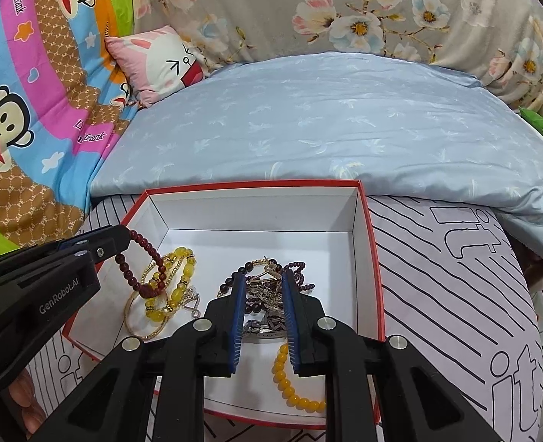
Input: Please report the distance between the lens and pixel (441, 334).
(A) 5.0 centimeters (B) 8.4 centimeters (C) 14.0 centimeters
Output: (C) 14.0 centimeters
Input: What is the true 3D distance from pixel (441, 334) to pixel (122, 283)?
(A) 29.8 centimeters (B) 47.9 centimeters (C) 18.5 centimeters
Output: (A) 29.8 centimeters
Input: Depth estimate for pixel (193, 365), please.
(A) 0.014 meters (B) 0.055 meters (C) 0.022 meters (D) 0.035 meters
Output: (B) 0.055 meters
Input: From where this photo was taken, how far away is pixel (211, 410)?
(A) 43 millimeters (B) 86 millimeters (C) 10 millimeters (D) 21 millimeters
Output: (B) 86 millimeters
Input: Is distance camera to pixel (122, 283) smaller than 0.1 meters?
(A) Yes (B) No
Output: (B) No
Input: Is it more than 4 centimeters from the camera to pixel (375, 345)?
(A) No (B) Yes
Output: (B) Yes
